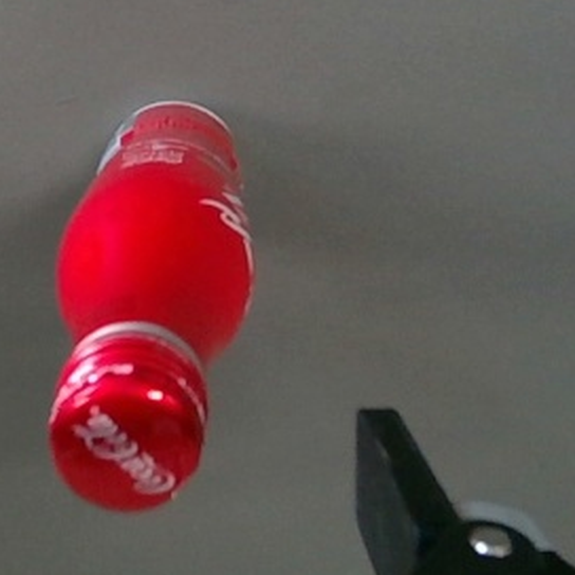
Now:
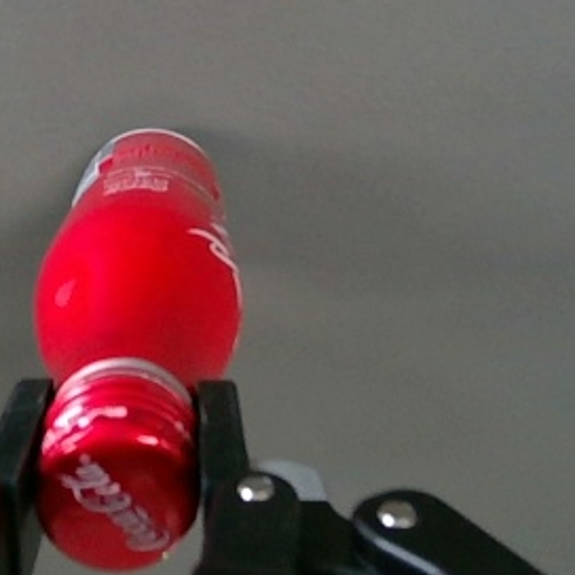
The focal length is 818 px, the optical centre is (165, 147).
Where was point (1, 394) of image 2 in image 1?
[29, 371]
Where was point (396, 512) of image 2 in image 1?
on the gripper
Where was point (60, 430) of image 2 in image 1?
moved
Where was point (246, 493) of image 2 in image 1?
on the gripper
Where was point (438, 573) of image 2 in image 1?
on the gripper
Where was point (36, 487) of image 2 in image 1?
on the gripper
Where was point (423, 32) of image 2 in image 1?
out of view
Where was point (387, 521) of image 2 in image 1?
on the gripper
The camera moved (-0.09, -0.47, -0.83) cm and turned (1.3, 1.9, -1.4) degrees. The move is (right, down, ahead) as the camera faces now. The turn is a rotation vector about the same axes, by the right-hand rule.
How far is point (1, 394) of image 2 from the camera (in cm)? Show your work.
Match in image 1: (29, 371)
Lens distortion: small
Without the rotation = (29, 371) rotated by (-1.3, -1.9, 1.4) degrees = (-6, 389)
Disparity in x = -6 - 1 = -7 px, too small to triangulate
Depth ≈ 34.1 cm
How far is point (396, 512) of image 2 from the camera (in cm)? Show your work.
Match in image 1: it moves with the camera, so can't triangulate
Depth ≈ 10.2 cm
